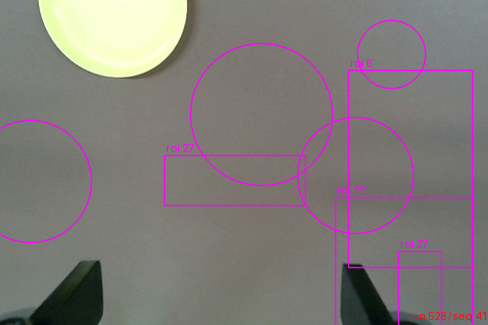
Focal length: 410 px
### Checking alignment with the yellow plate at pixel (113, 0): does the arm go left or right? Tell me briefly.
I'd say left.

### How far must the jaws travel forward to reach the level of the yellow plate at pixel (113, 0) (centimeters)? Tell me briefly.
37.4 centimetres more.

